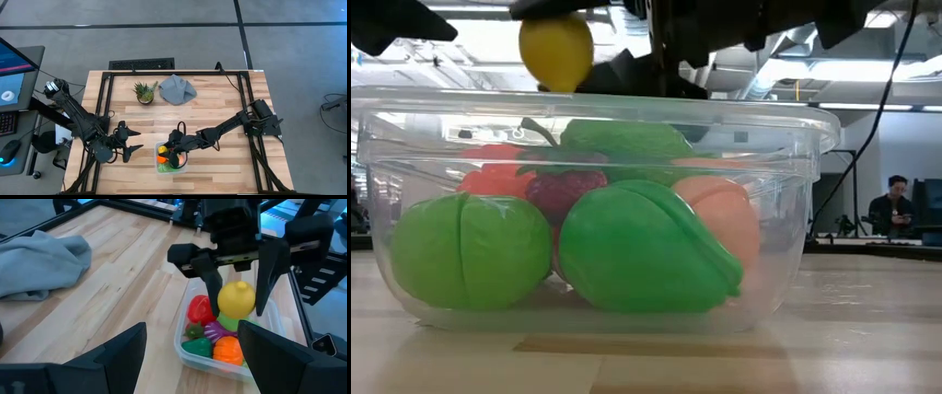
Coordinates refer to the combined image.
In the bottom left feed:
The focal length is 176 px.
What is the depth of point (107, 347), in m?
0.07
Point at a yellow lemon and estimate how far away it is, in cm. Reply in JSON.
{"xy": [237, 299], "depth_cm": 19.5}
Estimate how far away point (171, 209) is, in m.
0.76
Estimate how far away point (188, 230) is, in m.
0.66
